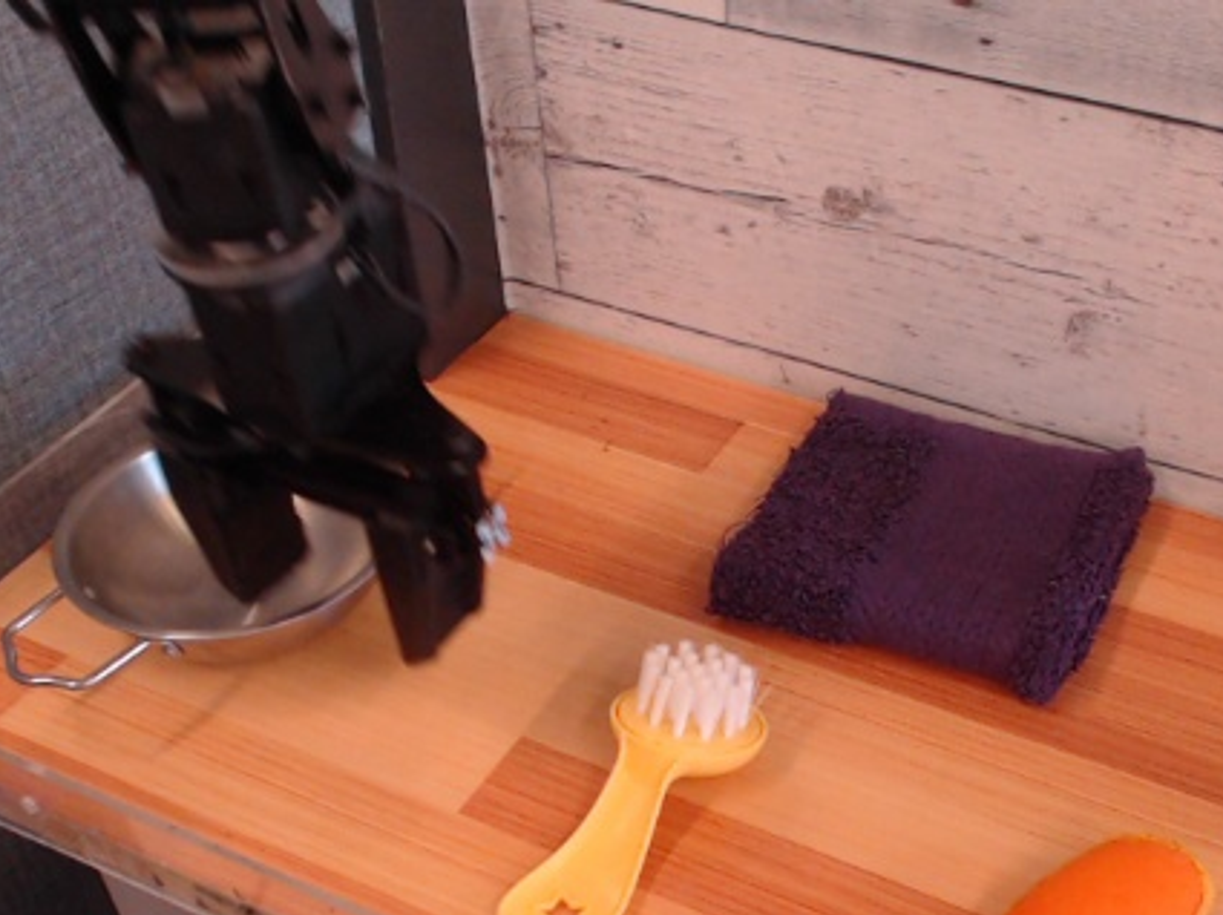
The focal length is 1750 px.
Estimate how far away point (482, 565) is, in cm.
43.7
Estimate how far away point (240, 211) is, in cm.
36.4
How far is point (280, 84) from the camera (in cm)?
35.7
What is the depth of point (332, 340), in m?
0.39
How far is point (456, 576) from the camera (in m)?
0.44
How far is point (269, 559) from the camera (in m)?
0.46
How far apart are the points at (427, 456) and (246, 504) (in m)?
0.08
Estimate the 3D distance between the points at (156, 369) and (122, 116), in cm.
7.6
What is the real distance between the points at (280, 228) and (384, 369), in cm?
5.4
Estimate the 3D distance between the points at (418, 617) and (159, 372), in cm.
8.5
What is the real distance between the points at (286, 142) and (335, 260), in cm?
2.7
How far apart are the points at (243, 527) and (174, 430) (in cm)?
3.3
